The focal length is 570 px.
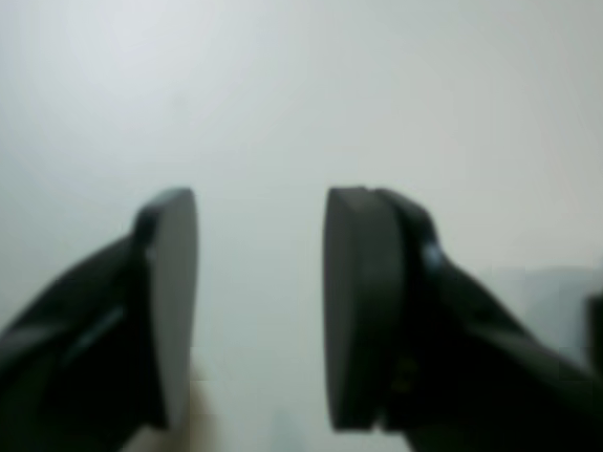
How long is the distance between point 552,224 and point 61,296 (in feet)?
0.652

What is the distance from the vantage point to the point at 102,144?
0.155 meters

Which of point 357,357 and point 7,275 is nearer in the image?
point 357,357

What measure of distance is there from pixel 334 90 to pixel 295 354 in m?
0.086

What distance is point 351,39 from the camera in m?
0.194

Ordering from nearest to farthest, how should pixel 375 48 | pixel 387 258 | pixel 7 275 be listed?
pixel 387 258, pixel 7 275, pixel 375 48

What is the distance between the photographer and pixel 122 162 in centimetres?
15.7

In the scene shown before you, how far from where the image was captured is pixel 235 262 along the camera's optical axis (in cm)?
17.0

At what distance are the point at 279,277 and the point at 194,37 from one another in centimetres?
7.6

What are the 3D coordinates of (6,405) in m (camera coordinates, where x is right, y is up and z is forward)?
(-0.033, -0.020, 0.061)

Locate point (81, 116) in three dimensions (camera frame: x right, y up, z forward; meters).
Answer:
(-0.060, 0.029, 0.153)

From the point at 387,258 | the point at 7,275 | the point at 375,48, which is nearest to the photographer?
the point at 387,258

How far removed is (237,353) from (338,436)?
0.045 metres

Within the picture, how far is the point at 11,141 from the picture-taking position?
0.145m

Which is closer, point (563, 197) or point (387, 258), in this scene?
point (387, 258)

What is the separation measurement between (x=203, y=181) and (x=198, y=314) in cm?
3.9

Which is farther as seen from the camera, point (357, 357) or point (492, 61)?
point (492, 61)

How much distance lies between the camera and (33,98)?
148 mm

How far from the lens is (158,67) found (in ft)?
0.537

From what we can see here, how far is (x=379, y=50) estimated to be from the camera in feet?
0.650

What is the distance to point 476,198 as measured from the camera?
21.2 centimetres

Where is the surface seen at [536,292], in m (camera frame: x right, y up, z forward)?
(0.090, -0.026, 0.223)

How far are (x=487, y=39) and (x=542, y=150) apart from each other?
0.157 feet
